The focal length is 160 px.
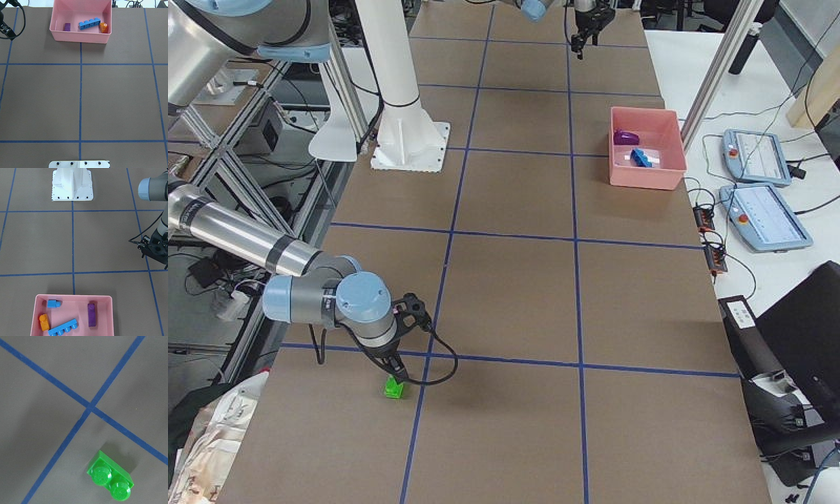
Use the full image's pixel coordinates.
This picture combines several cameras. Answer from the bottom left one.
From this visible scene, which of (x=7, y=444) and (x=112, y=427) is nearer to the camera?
(x=112, y=427)

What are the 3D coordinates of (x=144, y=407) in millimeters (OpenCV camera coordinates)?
(95, -20, 254)

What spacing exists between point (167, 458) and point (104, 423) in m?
0.115

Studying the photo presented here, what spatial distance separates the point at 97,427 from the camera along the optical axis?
26.4cm

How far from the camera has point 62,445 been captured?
27.3cm

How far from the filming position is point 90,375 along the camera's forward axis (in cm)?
25.7

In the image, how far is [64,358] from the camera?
0.259 metres

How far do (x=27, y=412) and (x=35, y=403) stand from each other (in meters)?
0.021

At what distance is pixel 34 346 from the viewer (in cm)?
26.2

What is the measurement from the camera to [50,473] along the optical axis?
280 millimetres

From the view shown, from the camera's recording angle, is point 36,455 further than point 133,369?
Yes

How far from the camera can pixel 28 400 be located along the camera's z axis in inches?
10.69

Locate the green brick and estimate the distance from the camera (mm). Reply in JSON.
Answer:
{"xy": [111, 479], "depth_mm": 229}

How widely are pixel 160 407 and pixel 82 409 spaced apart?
122 mm

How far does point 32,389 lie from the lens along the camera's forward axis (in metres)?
0.269

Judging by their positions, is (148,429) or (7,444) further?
(7,444)

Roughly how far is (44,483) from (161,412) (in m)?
0.227

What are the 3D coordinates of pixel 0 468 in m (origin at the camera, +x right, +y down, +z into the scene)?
(-0.149, 0.087, 0.289)
